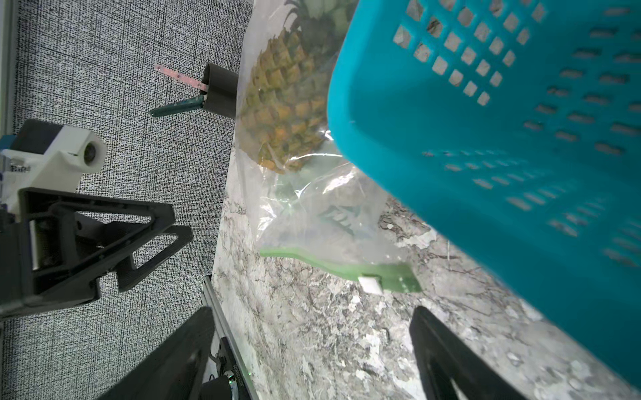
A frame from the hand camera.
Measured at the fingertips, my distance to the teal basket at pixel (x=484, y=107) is 5.5 inches.
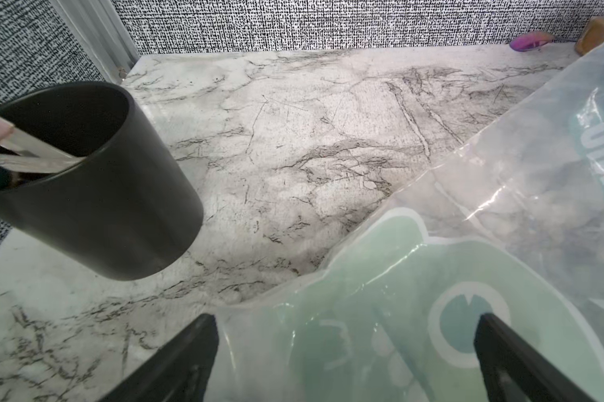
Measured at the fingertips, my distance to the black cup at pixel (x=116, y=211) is 5.3 inches.
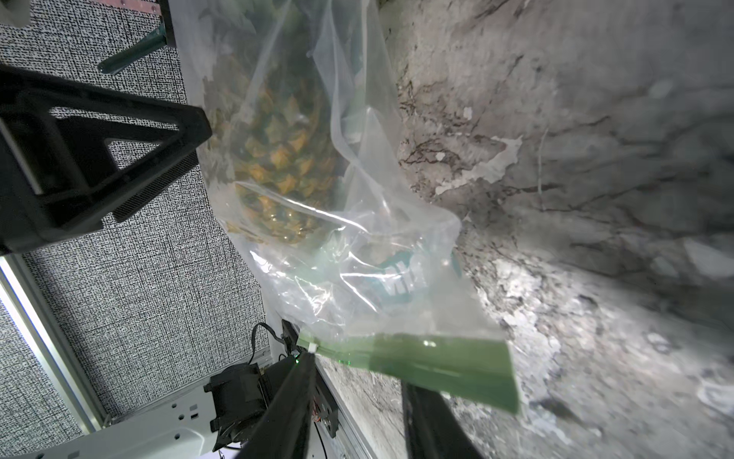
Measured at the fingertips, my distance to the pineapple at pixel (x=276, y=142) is 4.5 inches.
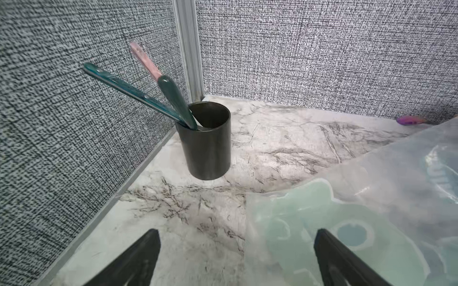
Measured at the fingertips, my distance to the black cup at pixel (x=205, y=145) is 5.7 inches.
